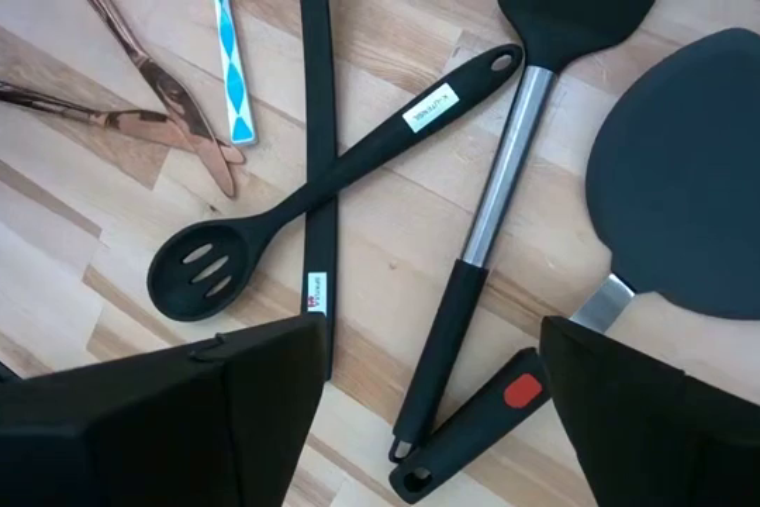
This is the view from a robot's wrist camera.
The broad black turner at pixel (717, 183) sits 7.2 in from the gripper's fingertips.
